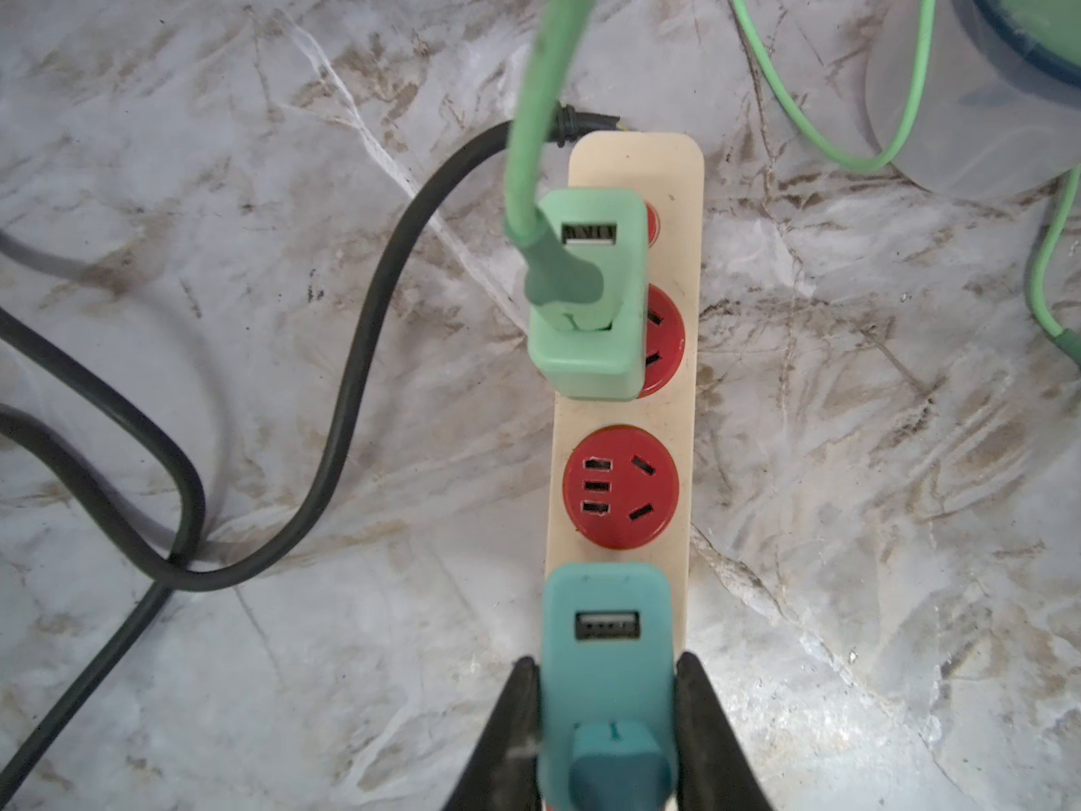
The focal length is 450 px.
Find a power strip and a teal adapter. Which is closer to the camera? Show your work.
Power strip: pixel (646, 161), depth: about 14.8 cm
Teal adapter: pixel (605, 764), depth: about 6.8 cm
Compare the depths: 6.8 < 14.8
Answer: teal adapter
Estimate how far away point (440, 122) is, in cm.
18.3
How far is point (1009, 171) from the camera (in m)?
0.15
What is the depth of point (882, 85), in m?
0.17
